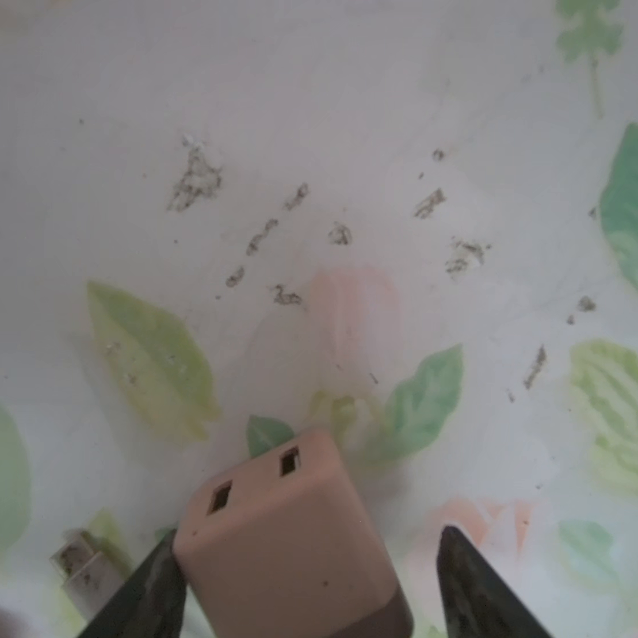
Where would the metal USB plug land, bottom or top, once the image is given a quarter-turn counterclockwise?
bottom
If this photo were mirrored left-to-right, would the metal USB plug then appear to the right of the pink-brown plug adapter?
yes
